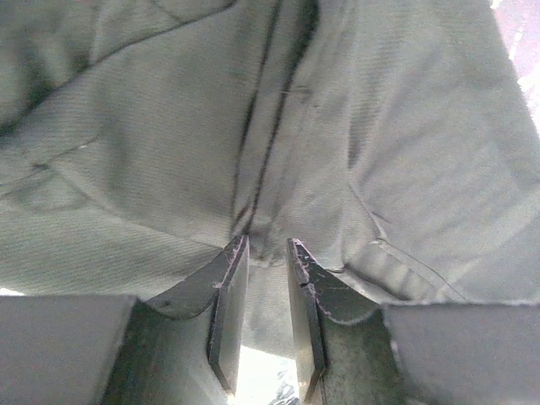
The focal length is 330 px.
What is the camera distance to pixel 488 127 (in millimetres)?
187

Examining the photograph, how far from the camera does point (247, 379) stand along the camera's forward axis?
272 mm

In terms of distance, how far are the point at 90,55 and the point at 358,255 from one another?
0.182 m

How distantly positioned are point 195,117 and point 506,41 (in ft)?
0.520

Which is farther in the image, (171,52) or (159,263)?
(159,263)

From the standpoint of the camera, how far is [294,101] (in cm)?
14.0

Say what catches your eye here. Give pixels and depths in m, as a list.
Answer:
- shirt (380, 126): 0.164 m

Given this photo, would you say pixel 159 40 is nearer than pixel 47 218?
Yes

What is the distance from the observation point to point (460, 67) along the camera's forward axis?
6.25 inches

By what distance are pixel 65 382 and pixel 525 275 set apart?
396 millimetres

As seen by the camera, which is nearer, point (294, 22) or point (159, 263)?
point (294, 22)

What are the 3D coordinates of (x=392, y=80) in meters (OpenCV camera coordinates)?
(0.056, -0.058, 0.151)

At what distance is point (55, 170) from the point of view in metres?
0.116

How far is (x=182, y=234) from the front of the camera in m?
0.168

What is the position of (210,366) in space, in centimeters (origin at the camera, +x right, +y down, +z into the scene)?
(-1.3, 3.4, 6.9)

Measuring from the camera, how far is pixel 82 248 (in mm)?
152

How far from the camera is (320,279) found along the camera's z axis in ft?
0.314

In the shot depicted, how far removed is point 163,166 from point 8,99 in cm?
5.7
